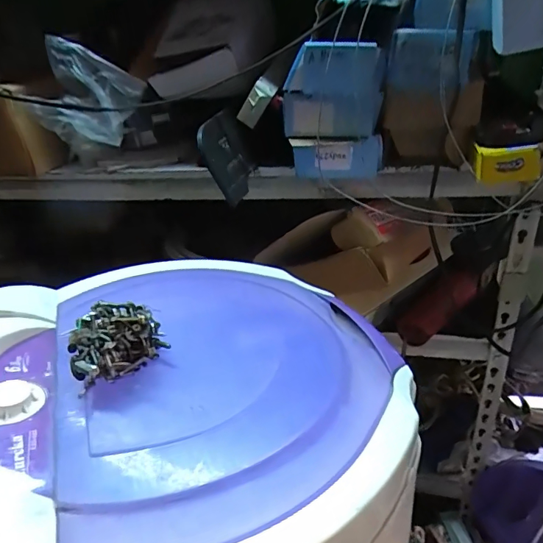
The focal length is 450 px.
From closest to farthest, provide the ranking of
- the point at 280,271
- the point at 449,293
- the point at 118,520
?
1. the point at 118,520
2. the point at 280,271
3. the point at 449,293

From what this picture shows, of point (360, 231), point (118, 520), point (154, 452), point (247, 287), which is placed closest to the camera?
point (118, 520)

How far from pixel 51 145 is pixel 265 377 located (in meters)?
0.55

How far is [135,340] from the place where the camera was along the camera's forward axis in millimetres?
360

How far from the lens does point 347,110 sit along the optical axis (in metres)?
0.59

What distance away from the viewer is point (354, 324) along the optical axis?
19.43 inches

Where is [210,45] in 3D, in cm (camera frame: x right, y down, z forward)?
(-8.6, -32.1, 64.3)

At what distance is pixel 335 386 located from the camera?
387mm

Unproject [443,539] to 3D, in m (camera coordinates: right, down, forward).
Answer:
(0.315, 0.492, 0.833)

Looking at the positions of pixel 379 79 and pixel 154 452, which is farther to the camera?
pixel 379 79

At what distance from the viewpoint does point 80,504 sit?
28.4 cm

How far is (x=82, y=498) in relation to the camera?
287 mm

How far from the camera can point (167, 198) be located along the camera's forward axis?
2.403ft

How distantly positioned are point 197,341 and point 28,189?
20.65 inches

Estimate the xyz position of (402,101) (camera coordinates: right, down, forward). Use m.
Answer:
(0.165, -0.215, 0.572)

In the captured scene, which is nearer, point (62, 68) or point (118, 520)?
point (118, 520)

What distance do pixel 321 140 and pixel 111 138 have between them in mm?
308

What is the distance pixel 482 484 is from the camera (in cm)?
92.0

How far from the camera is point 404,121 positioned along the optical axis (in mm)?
587

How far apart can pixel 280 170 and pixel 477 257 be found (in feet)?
1.32

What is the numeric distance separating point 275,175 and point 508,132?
0.30 metres

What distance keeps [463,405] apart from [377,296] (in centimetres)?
38.1

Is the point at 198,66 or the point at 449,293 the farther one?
the point at 449,293
